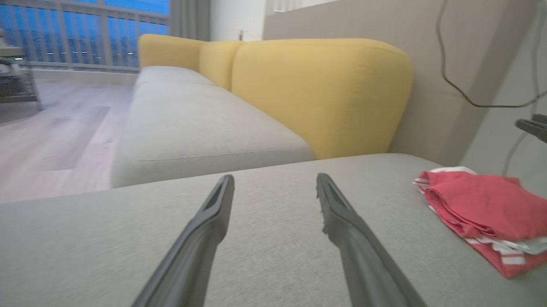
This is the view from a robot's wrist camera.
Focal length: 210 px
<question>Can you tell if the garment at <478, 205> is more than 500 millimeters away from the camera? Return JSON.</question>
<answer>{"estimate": false}</answer>
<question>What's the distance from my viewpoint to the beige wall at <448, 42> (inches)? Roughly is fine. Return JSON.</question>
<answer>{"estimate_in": 24}</answer>
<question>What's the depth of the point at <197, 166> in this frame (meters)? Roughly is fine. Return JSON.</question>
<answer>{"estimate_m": 0.51}</answer>
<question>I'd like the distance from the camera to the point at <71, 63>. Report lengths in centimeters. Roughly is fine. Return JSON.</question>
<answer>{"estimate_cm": 251}</answer>
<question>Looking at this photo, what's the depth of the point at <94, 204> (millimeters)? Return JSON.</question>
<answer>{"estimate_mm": 275}</answer>
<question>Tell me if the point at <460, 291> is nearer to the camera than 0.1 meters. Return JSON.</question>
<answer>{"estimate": false}</answer>
